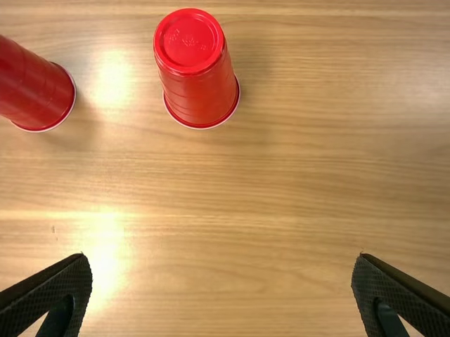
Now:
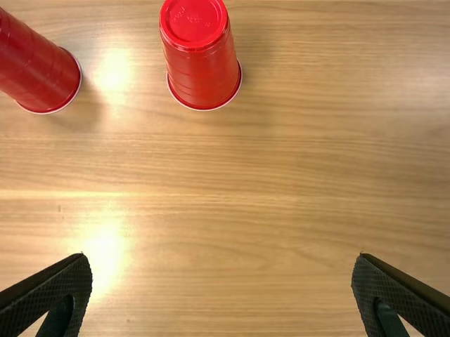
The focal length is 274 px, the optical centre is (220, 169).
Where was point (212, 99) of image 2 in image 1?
[209, 118]
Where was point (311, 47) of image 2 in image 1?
[311, 63]
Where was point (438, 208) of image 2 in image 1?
[441, 229]
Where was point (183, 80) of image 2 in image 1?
[179, 101]
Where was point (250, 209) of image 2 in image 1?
[248, 230]
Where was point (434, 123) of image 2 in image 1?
[437, 142]
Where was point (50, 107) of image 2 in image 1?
[43, 125]
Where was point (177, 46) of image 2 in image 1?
[172, 70]
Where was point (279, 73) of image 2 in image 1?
[278, 90]
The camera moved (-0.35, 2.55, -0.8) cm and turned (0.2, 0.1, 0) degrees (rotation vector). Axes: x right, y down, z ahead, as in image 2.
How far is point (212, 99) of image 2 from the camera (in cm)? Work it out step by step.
Same point in image 1: (209, 118)
Lens distortion: small
Corrected for the turn = (209, 118) rotated by (-0.2, -0.1, 0) degrees = (209, 119)
Parallax in y = 119 − 99 = 20 px
Pixels from centre = 119 − 169 = -50 px
Depth = (focal length × move down − pixels from centre × move ahead) ÷ parallax = (274 × 2.55 − (-50) × (-0.8)) ÷ 20 = (698.7 − 40) ÷ 20 = 658.7 ÷ 20 = 32.9 cm
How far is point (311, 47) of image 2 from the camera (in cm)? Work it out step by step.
Same point in image 1: (311, 63)
Lens distortion: small
Corrected for the turn = (311, 63) rotated by (-0.2, -0.1, 0) degrees = (310, 64)
Parallax in y = 64 − 47 = 17 px
Pixels from centre = 64 − 169 = -105 px
Depth = (focal length × move down − pixels from centre × move ahead) ÷ parallax = (274 × 2.55 − (-105) × (-0.8)) ÷ 17 = (698.7 − 84) ÷ 17 = 614.7 ÷ 17 = 36.2 cm
